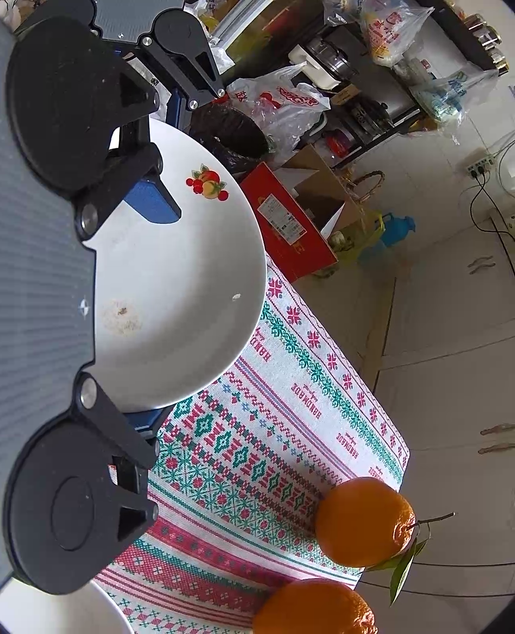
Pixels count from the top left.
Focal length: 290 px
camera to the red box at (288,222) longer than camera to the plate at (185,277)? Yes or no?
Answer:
Yes
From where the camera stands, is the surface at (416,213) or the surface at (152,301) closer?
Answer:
The surface at (152,301)
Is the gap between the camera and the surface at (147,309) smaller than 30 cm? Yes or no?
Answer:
Yes
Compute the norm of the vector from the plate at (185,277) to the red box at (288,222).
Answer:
About 60.9 cm
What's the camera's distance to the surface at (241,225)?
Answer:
About 17.5 cm
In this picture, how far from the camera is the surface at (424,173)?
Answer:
About 126.1 cm
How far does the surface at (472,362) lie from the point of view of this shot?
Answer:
About 80.6 cm
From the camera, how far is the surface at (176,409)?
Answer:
About 16.3 cm
